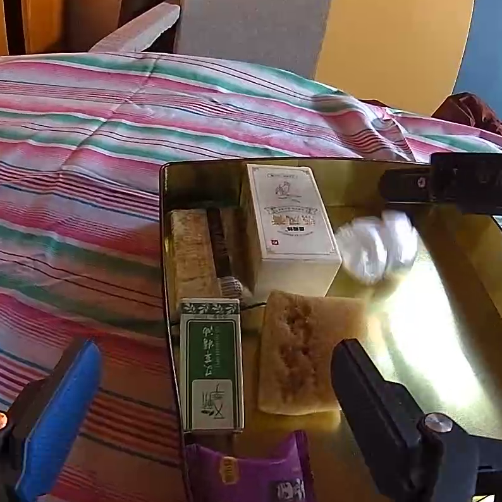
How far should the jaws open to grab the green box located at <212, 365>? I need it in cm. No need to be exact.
3 centimetres
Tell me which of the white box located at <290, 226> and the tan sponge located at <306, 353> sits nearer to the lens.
The tan sponge
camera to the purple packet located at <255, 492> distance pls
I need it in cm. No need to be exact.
14 centimetres
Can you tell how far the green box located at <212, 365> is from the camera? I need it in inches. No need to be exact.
7 inches
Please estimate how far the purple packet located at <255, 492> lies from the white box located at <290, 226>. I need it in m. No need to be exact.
0.16 metres
